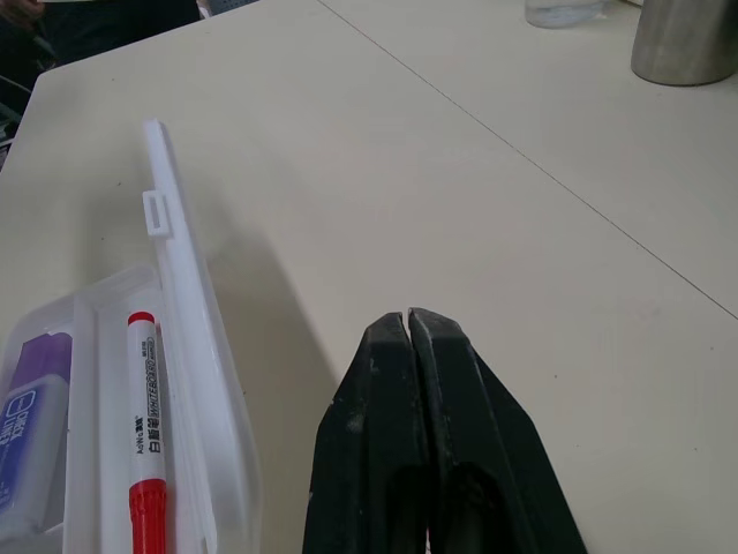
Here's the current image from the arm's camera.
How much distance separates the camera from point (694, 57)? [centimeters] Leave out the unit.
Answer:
30.7
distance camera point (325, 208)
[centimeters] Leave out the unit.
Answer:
29.7
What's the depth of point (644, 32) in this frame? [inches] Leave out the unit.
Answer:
12.9
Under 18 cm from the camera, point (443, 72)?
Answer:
Nope.
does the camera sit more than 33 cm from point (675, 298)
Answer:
Nope.
